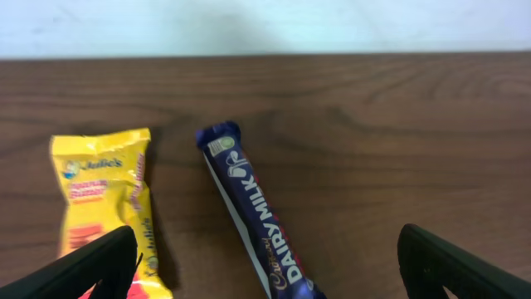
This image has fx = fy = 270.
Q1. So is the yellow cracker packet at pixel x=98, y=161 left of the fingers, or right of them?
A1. left

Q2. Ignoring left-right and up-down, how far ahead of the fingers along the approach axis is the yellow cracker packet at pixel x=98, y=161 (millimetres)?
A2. 88

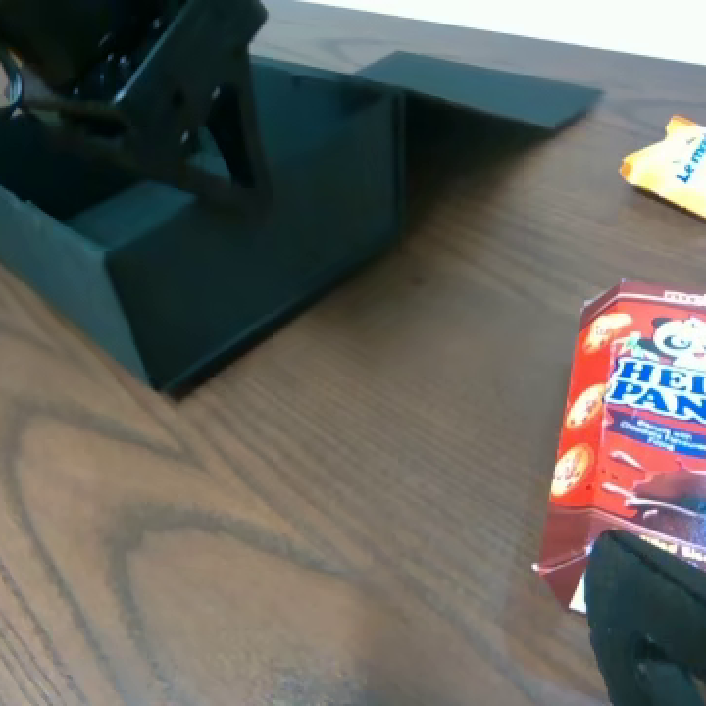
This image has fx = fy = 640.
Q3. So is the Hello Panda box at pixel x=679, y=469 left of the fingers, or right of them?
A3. right

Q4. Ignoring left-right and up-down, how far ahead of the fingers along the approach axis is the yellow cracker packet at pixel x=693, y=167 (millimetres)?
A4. 307

